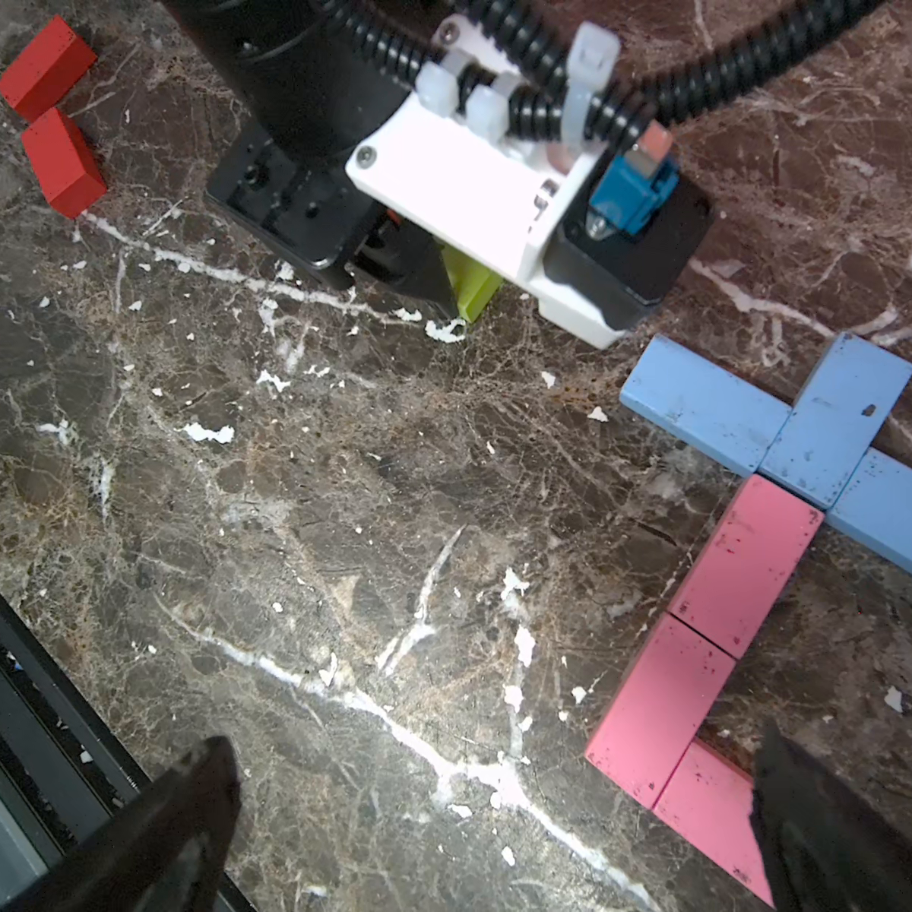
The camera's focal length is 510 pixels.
Toward the pink block at (677,672), the red block at (54,61) must move in the image in this vertical direction: down.
If the red block at (54,61) were picked up and set down at the pink block at (677,672), it would have traveled across the image to the right.
the depth move for the pink block at (677,672) to reach the red block at (54,61), relative to the camera, is farther
